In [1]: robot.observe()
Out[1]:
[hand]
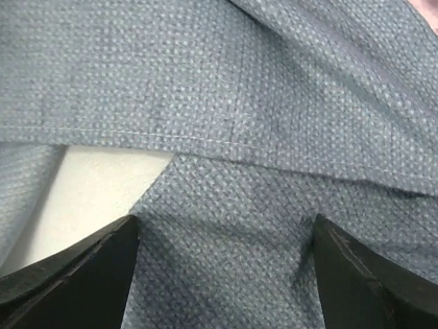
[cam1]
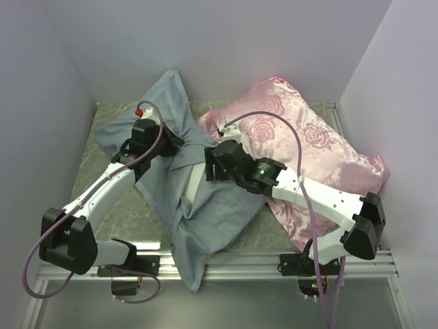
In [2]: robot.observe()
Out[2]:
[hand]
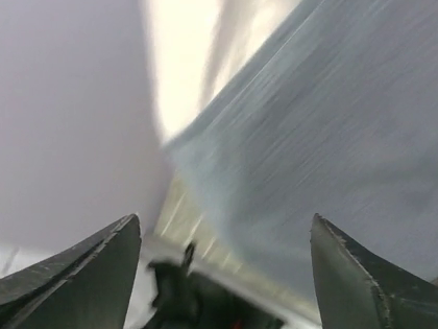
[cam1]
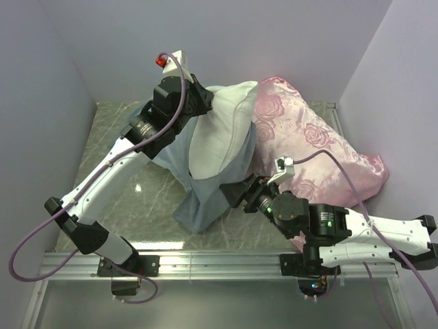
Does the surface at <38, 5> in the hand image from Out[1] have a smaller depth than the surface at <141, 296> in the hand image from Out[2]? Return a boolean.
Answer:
True
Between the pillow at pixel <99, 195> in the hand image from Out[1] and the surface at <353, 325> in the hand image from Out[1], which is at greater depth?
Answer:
pillow at pixel <99, 195> in the hand image from Out[1]
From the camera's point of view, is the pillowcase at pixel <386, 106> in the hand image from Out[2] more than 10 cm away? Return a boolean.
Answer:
True
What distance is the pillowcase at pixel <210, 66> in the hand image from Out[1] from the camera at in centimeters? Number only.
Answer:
15.4
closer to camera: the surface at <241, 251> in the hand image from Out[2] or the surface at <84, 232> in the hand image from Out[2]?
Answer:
surface at <241, 251> in the hand image from Out[2]
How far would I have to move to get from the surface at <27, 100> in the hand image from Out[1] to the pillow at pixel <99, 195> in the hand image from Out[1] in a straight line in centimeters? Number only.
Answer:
4.6
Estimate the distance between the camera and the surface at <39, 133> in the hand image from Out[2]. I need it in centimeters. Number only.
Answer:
68.7
